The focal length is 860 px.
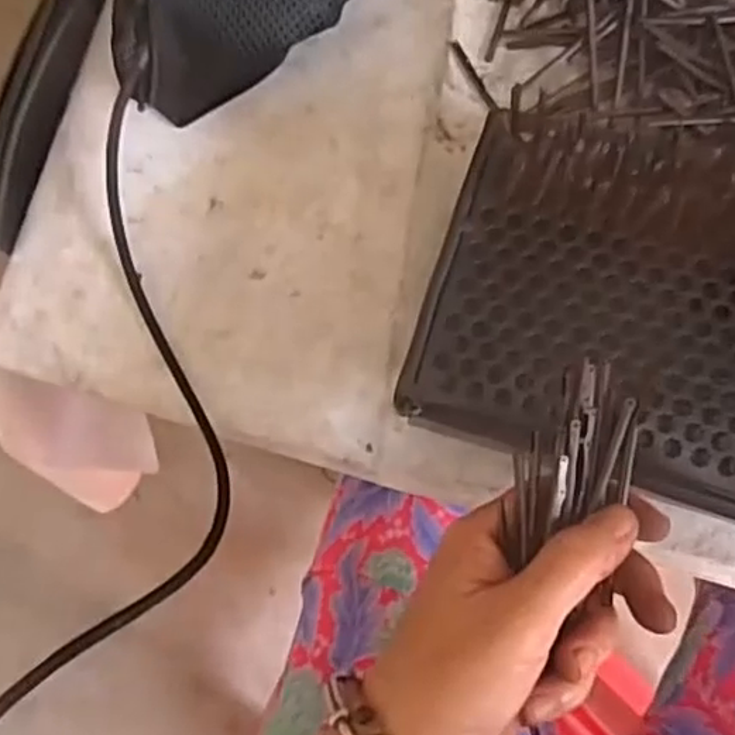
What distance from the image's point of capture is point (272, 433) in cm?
43.6

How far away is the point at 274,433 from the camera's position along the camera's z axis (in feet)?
1.431

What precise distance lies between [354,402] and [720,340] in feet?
0.587

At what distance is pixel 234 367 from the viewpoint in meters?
0.442

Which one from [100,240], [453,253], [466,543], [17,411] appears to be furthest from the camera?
[17,411]

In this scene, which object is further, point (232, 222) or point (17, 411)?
point (17, 411)

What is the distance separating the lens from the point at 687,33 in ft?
1.470

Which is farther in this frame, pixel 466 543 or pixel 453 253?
pixel 453 253

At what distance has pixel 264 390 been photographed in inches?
17.32

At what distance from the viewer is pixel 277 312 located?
0.447 m

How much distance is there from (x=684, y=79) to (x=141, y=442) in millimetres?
425

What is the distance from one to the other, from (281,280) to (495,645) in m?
0.236

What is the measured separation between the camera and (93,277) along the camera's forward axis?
45.6 cm

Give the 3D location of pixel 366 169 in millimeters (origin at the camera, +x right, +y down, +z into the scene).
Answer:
(0, -105, 456)

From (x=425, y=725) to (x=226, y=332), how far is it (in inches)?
9.27

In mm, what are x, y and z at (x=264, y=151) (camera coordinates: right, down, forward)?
(-54, -117, 466)

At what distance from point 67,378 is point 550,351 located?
0.249 m

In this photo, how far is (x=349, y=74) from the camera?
469 mm

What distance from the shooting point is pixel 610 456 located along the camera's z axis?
312mm

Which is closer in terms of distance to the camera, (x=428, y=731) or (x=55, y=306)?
(x=428, y=731)

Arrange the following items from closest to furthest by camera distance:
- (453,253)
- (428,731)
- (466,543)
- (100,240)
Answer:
(428,731) < (466,543) < (453,253) < (100,240)

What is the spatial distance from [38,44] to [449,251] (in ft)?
0.833

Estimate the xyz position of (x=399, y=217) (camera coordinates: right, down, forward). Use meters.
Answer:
(0.018, -0.078, 0.446)
